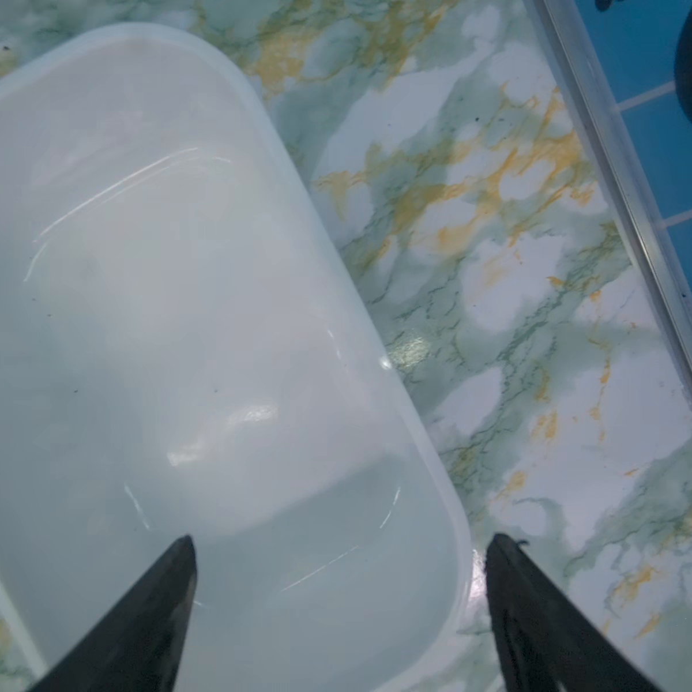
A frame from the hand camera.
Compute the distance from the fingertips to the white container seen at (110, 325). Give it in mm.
164 mm
